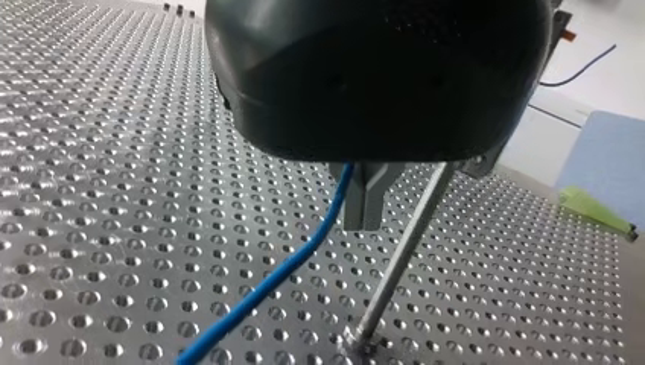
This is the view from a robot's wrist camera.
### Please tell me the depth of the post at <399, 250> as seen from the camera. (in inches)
8.1

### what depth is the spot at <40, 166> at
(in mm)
274

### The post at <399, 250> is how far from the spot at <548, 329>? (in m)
0.158

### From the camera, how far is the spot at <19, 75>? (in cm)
37.2

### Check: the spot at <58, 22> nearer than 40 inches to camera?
yes

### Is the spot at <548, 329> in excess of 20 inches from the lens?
no

